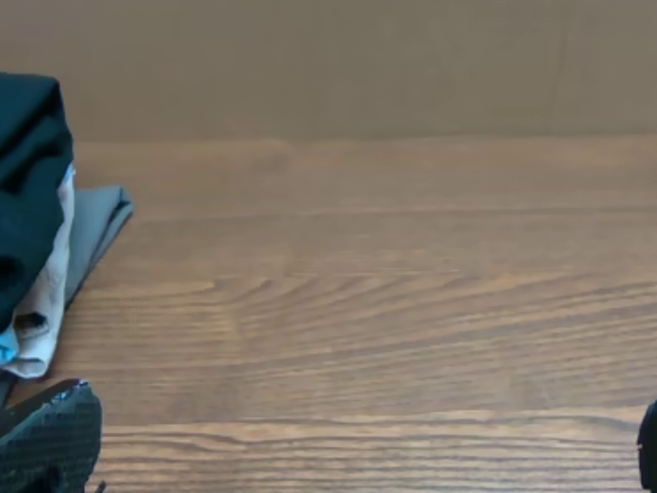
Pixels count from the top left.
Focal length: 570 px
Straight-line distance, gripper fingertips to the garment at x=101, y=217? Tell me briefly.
Roughly 0.387m.

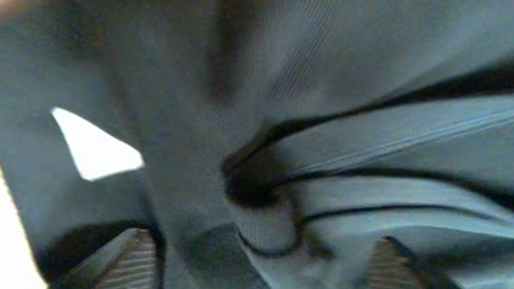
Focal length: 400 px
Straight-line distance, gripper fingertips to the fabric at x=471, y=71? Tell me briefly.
Roughly 0.072m.

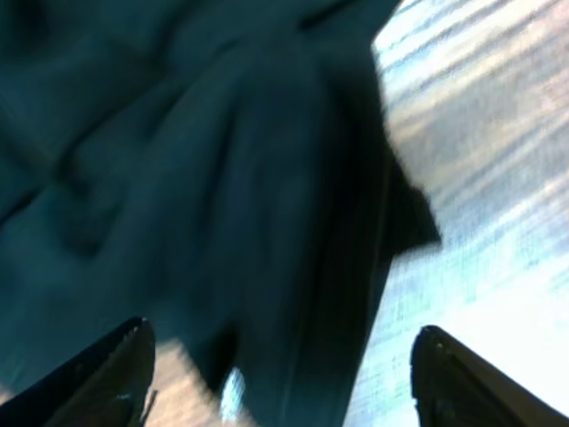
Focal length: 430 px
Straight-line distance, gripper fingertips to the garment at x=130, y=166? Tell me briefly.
Roughly 0.081m.

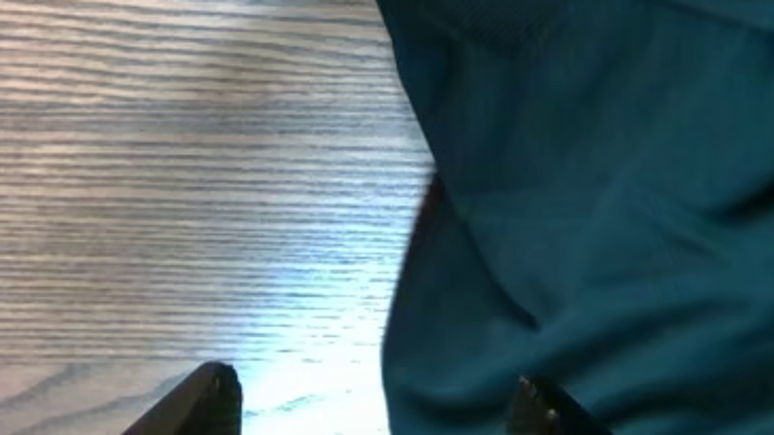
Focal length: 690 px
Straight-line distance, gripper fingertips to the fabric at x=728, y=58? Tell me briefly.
Roughly 0.156m.

